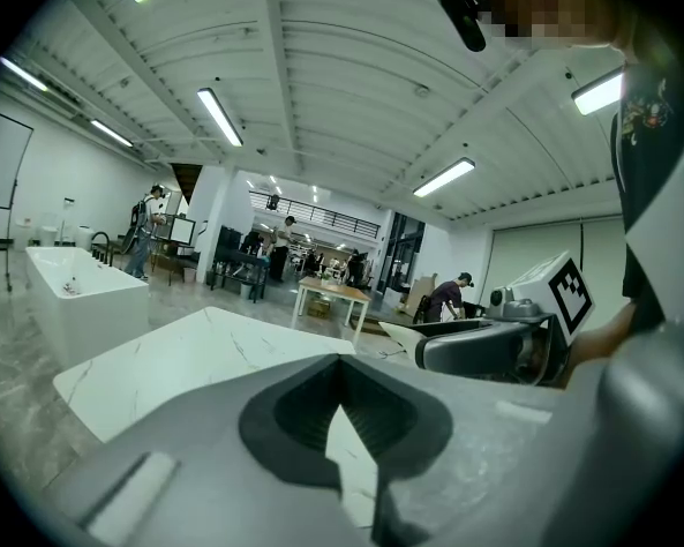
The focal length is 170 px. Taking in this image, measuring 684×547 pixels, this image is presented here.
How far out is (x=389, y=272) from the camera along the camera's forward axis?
516.7 cm

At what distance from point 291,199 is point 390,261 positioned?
3.495 m

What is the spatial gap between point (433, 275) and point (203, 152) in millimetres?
6365

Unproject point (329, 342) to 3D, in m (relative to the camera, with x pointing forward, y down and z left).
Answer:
(0.758, 0.311, 0.056)

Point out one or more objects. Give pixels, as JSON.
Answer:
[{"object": "white tub-shaped fixture", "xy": [83, 299]}, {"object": "empty hollow", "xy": [339, 416]}]

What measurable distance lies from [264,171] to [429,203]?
3676 mm

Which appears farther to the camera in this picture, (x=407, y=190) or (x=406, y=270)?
(x=406, y=270)

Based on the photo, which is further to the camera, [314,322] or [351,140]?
[314,322]

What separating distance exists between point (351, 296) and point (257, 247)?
2367mm

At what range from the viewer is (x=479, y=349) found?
4.21 inches

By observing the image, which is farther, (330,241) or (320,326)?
(330,241)

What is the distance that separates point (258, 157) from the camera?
10.052ft

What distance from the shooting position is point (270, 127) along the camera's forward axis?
2.096 metres

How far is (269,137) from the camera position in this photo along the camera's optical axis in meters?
2.373

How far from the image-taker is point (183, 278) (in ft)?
9.264

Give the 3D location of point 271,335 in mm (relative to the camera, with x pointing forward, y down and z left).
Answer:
(669, 257, 289)

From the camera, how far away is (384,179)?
122.69 inches

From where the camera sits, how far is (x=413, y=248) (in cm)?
483.9
